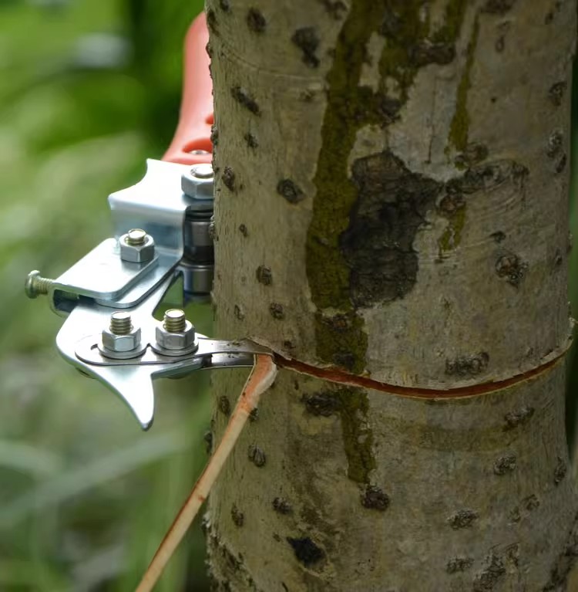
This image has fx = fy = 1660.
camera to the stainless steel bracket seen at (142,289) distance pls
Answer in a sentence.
In this image, the depth of the stainless steel bracket seen at (142,289) is roughly 38.5 cm.

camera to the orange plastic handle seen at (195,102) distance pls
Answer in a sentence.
In this image, the depth of the orange plastic handle seen at (195,102) is roughly 46.6 cm.

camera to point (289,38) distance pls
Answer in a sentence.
In this image, the depth of point (289,38) is roughly 31.4 cm.

